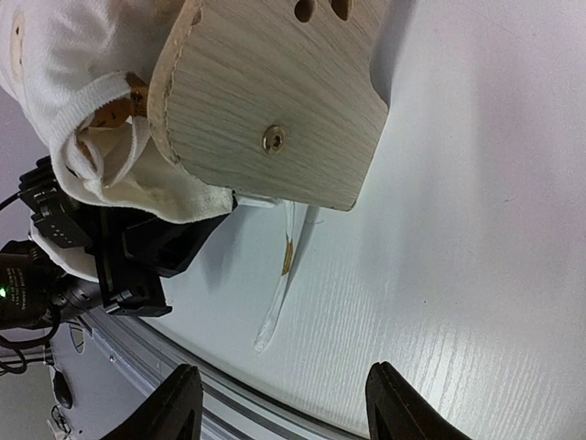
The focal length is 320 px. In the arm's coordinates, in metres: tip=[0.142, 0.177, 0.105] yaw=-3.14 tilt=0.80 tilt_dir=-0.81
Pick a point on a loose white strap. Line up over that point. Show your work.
Loose white strap: at (279, 293)
Where the gripper would land: (388, 315)
Error right in the picture: about -0.085 m
Error up in the picture: about 0.010 m
Picture right, in the arm's axes = (cos(yaw), sin(yaw)) = (cos(-3.14), sin(-3.14)) = (-1.000, -0.002)
Picture up, in the arm's axes = (-sin(yaw), cos(yaw)) = (0.002, -1.000)
Move = error right * picture right + error up * picture up = -0.085 * (-1.000, -0.002) + 0.010 * (0.002, -1.000) = (0.085, -0.010) m
Goal = tip + move = (0.142, 0.177) + (0.085, -0.010) = (0.227, 0.167) m
Distance to move = sqrt(0.085^2 + (-0.010)^2) = 0.086 m
Lined up before moving (within 0.02 m)? 0.086 >= 0.02, so no
